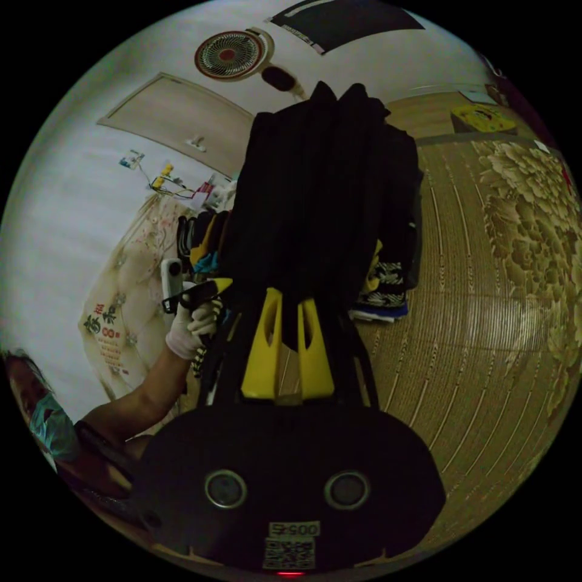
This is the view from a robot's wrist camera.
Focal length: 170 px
- Of pixel (189,391) and pixel (375,324), which sits deeper in the scene?
= pixel (189,391)
- Is it pixel (217,162) or pixel (172,208) that's closer to the camera?
= pixel (172,208)
- what is distance of pixel (160,236) to the camera
Use cm. Leave out the unit.
= 88.5
- In terms of distance from the camera, does pixel (421,317) exceed pixel (197,173)? Yes or no?
= no
- What is the true 3D distance from pixel (421,317) to pixel (197,173) in cm? Leave out the unit.
= 156.7
